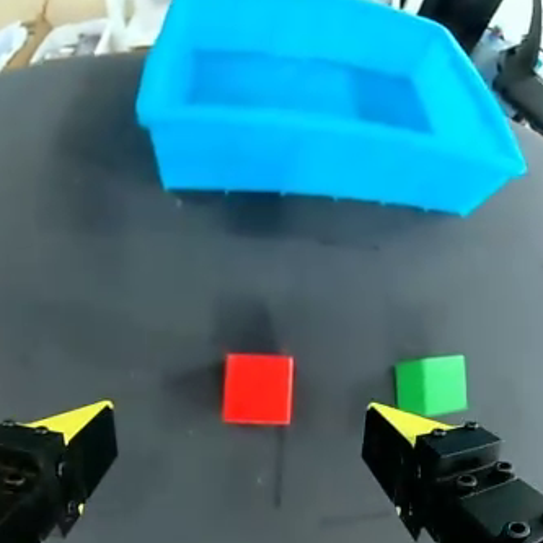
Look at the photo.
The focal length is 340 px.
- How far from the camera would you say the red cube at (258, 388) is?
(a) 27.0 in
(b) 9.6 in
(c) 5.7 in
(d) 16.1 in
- (c)
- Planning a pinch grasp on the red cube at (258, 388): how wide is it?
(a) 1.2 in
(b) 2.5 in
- (a)
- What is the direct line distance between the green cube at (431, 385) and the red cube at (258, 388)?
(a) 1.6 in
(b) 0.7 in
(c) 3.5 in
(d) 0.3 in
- (c)
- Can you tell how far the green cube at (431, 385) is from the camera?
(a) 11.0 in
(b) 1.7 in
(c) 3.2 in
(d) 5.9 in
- (d)
